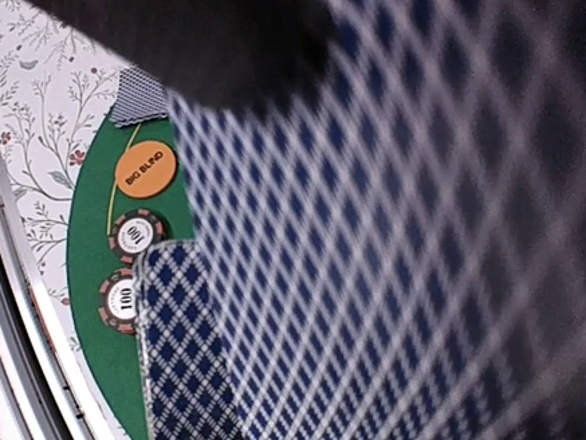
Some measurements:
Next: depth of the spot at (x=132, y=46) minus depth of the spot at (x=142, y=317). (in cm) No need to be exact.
-3

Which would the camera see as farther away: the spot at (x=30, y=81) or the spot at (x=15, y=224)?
spot at (x=30, y=81)

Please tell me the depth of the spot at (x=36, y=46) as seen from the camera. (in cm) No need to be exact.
41

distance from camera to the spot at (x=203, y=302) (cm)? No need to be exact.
7

